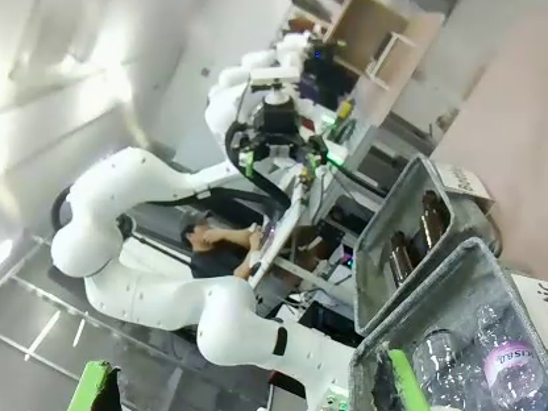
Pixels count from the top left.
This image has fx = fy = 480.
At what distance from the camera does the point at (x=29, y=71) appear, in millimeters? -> It's roughly 2511 mm from the lens.
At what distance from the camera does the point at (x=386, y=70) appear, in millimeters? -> It's roughly 2169 mm from the lens.
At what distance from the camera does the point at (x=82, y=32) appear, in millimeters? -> It's roughly 2904 mm from the lens.
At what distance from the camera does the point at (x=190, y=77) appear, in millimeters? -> It's roughly 5273 mm from the lens.
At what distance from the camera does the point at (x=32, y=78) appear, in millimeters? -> It's roughly 2572 mm from the lens.
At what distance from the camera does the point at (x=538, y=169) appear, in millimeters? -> It's roughly 573 mm from the lens.
